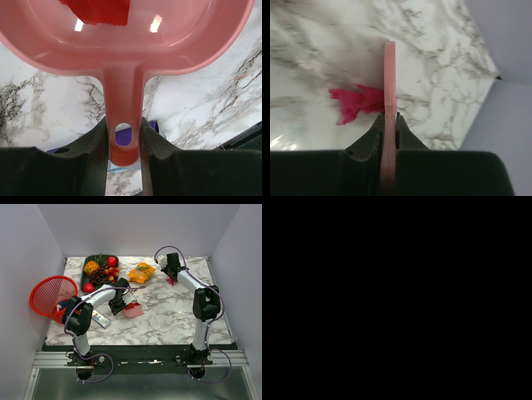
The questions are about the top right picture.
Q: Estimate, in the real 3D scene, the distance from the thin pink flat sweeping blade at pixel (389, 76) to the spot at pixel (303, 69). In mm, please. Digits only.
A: 107
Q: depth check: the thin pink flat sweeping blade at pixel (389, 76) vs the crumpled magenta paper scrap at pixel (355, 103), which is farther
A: crumpled magenta paper scrap
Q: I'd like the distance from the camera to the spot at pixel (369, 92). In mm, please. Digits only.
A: 234
